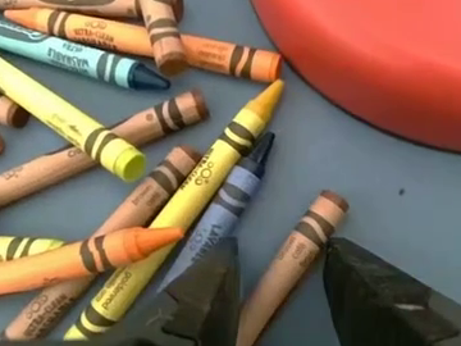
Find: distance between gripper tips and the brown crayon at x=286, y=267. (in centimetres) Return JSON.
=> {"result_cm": 0.6}
